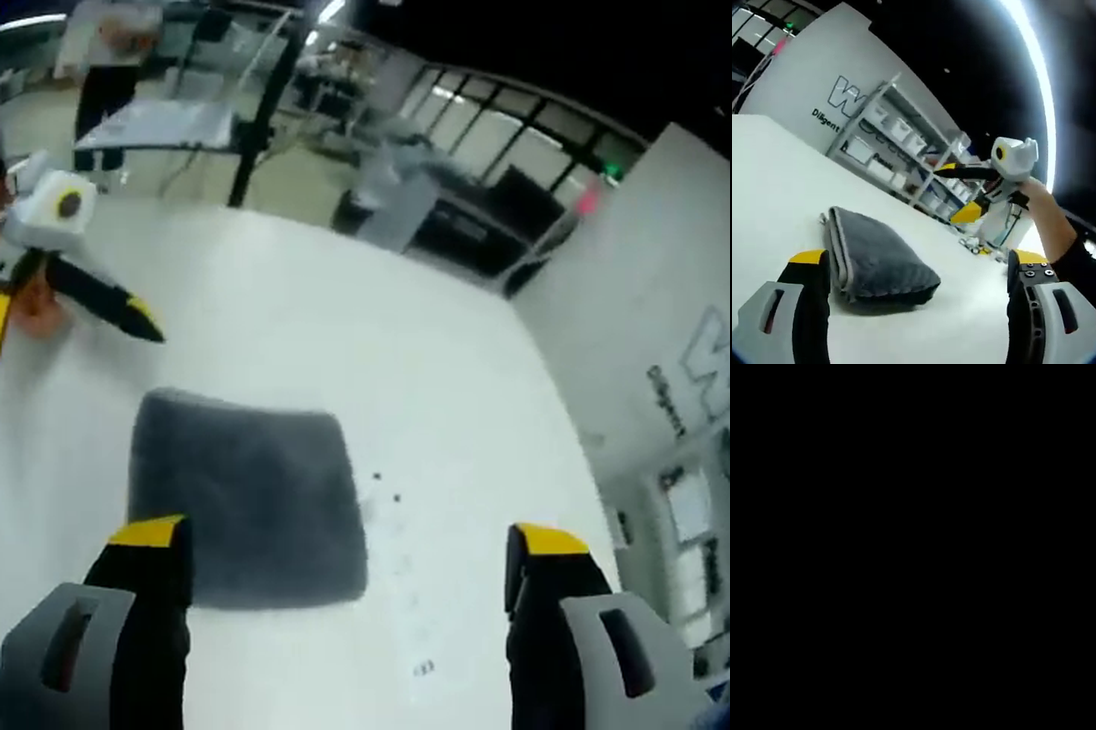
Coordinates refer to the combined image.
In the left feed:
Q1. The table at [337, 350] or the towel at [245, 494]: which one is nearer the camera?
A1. the towel

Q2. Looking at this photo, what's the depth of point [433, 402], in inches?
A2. ~17.8 inches

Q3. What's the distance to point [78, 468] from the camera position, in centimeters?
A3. ~18.6 centimeters

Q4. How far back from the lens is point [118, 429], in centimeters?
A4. ~22.6 centimeters

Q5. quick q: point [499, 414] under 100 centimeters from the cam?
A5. yep

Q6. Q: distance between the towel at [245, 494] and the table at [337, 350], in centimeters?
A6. ~24.5 centimeters

